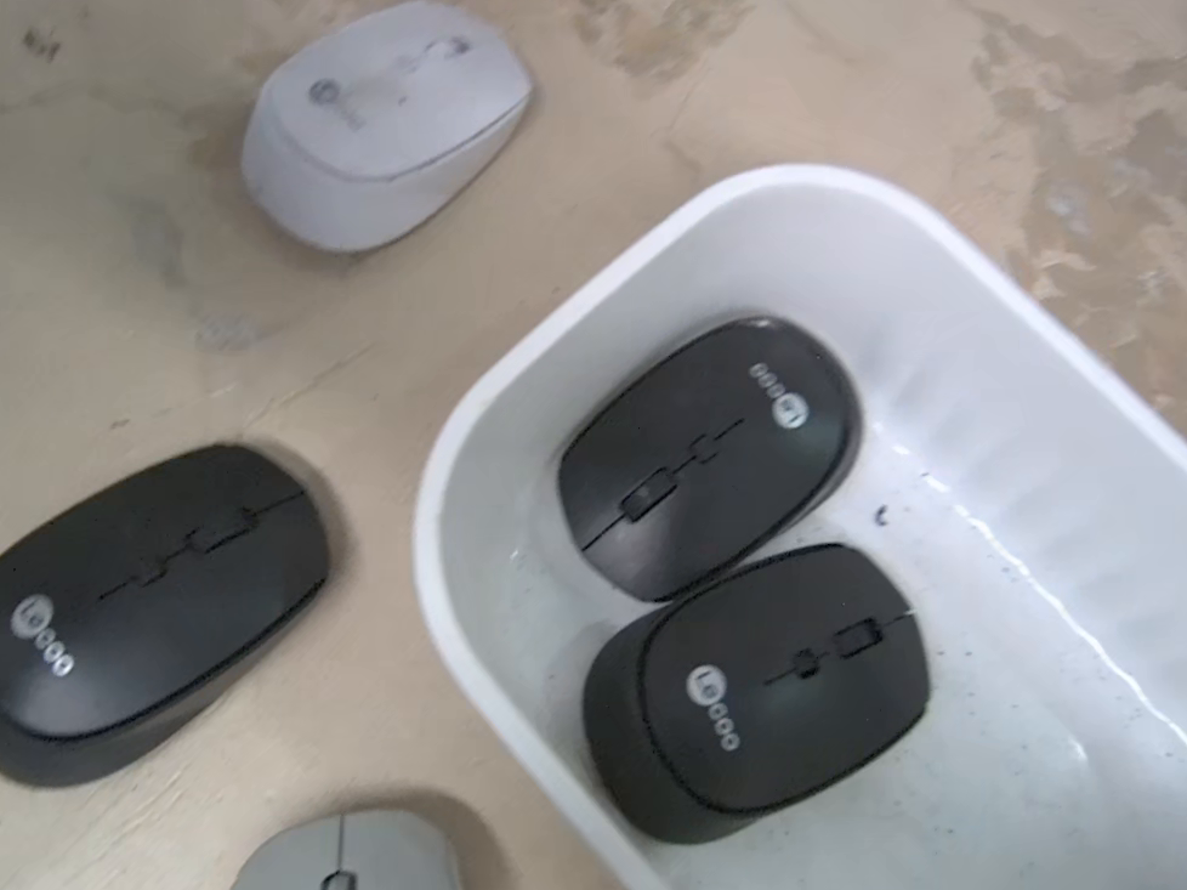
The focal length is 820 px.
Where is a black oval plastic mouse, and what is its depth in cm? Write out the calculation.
Position in the image: (716, 451)
Edges: (577, 545), (837, 363)
Size in the image = sqrt((837 - 577)^2 + (545 - 363)^2) = 317 px
Real size: about 9.2 cm
Distance = focal length * real size / size in the image = 820 * 9.2 / 317 = 23.8 cm
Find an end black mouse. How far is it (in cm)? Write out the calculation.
Position in the image: (109, 622)
Edges: (65, 511), (202, 708)
Size in the image = sqrt((202 - 65)^2 + (708 - 511)^2) = 240 px
Real size: about 6.0 cm
Distance = focal length * real size / size in the image = 820 * 6.0 / 240 = 20.5 cm
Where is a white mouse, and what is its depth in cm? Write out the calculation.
Position in the image: (392, 106)
Edges: (264, 208), (499, 34)
Size in the image = sqrt((499 - 264)^2 + (208 - 34)^2) = 292 px
Real size: about 9.8 cm
Distance = focal length * real size / size in the image = 820 * 9.8 / 292 = 27.5 cm
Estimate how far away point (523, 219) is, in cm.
28.5
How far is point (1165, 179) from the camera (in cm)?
32.2
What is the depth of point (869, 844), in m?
0.237
